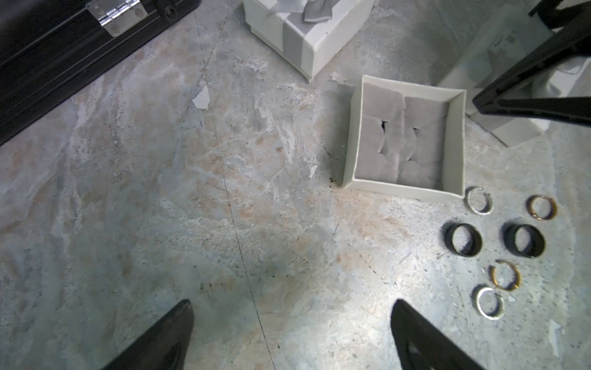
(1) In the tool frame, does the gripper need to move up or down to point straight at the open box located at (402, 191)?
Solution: up
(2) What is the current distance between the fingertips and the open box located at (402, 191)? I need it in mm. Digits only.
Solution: 106
